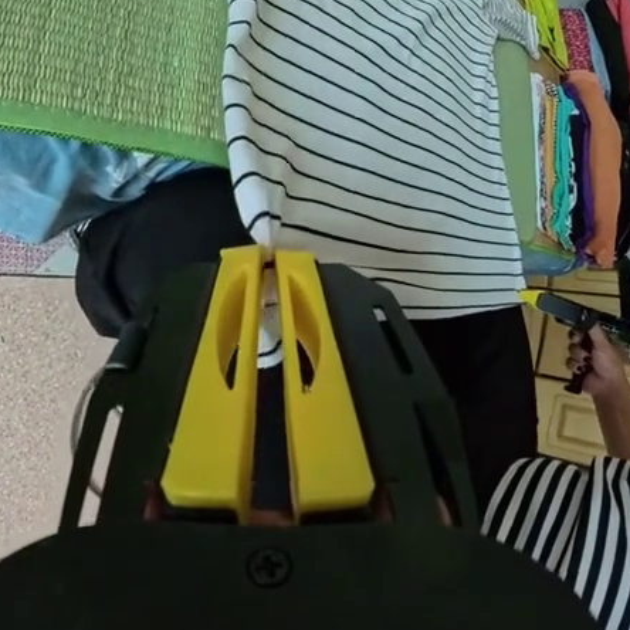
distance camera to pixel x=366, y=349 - 9.0 cm
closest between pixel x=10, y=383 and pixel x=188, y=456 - Pixel x=188, y=456
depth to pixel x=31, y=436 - 51.3 cm
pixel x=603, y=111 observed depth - 60.4 cm
